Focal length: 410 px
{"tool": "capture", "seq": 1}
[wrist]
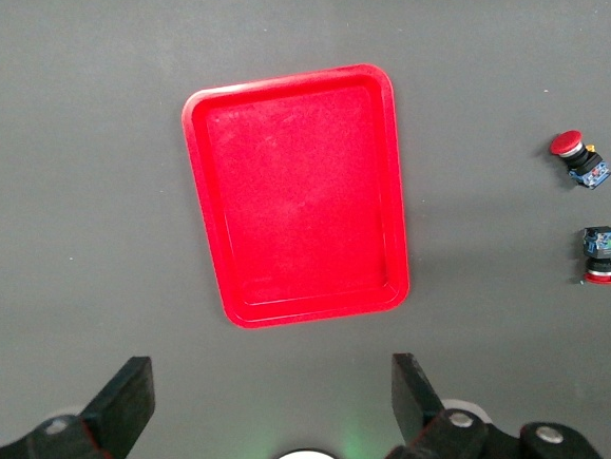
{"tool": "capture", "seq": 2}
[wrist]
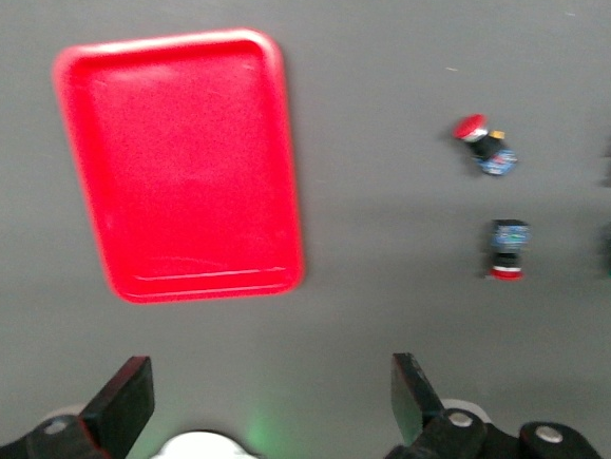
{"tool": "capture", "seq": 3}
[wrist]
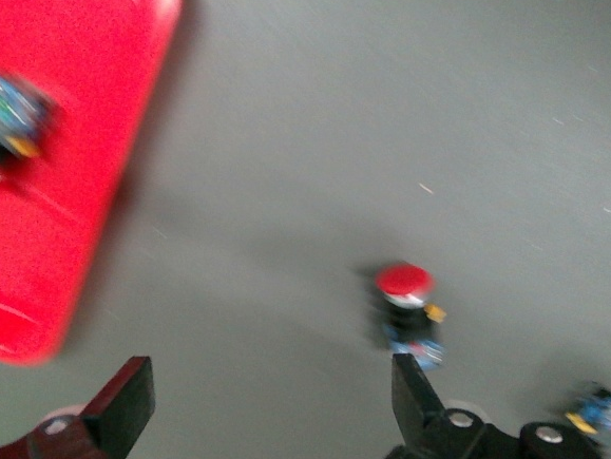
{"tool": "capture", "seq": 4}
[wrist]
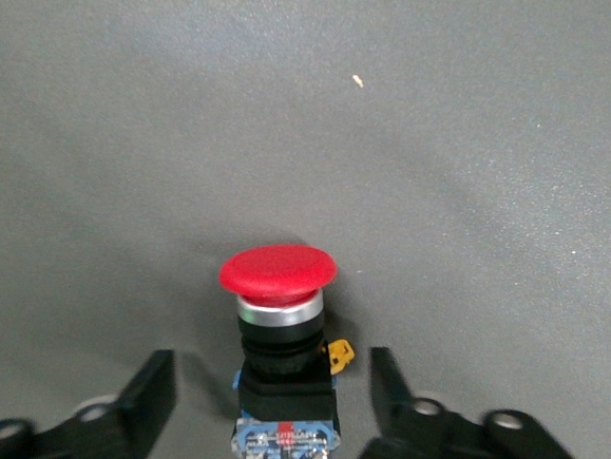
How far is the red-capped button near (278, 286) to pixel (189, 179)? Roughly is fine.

2 inches

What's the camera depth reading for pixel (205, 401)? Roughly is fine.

7 inches

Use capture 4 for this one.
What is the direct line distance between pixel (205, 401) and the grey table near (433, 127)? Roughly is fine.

6 inches

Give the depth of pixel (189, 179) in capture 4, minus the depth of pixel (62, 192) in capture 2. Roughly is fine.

-15 inches

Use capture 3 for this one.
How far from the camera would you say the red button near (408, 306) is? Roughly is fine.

12 inches

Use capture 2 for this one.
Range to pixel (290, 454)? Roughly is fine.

27 inches

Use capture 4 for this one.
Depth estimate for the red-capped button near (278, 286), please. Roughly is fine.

5 inches

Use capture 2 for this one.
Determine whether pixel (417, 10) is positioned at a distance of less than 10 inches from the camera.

No

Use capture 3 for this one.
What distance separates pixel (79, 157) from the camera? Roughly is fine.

12 inches

